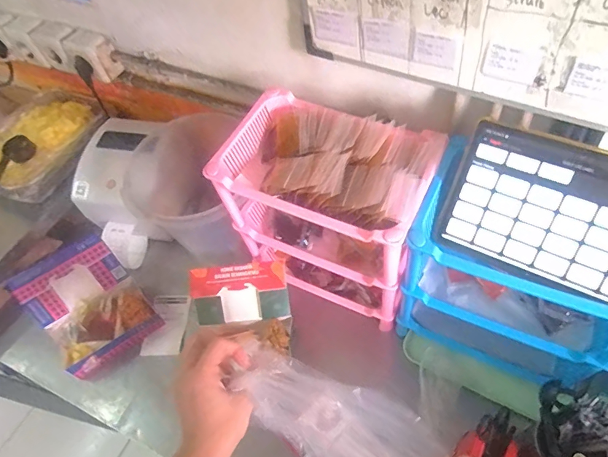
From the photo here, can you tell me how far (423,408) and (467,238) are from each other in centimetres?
34.0

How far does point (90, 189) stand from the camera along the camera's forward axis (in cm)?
91.5

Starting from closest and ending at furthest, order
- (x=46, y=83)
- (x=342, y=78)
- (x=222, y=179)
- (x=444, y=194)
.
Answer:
(x=444, y=194)
(x=222, y=179)
(x=342, y=78)
(x=46, y=83)

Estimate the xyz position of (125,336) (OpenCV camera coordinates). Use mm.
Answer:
(-347, 215, 828)

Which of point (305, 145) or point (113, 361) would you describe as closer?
point (305, 145)

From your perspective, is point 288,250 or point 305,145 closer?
point 305,145

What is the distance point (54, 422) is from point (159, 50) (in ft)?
5.105

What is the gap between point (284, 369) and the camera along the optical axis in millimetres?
476

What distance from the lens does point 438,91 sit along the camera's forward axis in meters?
0.616

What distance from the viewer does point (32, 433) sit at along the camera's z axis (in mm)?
1661

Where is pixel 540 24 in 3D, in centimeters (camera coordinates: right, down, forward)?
(26.3, -22.5, 44.4)

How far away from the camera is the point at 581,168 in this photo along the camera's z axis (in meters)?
0.457

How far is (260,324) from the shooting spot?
777 millimetres

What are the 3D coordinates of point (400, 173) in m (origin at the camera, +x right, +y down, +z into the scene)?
(0.130, -0.072, 0.542)

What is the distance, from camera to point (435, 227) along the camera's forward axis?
0.540 m

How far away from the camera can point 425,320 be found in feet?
2.560

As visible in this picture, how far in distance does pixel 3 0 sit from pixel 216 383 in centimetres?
107.3

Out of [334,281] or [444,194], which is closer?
[444,194]

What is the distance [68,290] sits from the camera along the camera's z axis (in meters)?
0.853

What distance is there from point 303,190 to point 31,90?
1.113m

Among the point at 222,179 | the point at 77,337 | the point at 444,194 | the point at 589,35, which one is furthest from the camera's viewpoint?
the point at 77,337

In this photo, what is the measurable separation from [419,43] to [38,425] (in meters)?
1.940

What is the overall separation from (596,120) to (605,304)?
22.3 cm
